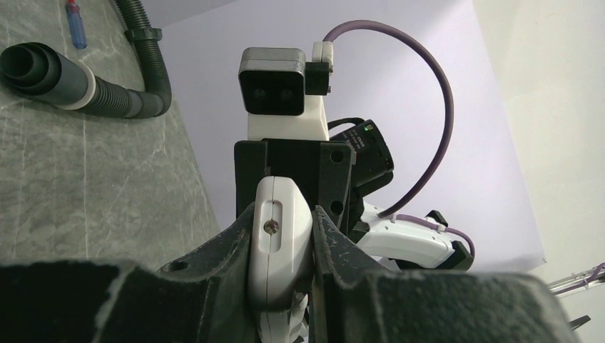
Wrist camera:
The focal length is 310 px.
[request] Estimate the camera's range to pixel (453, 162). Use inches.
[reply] 34.9 inches.
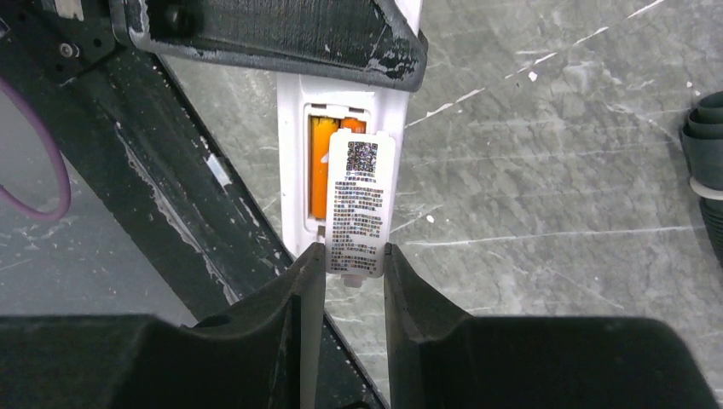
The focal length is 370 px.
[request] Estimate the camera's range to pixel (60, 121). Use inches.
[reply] 12.2 inches.
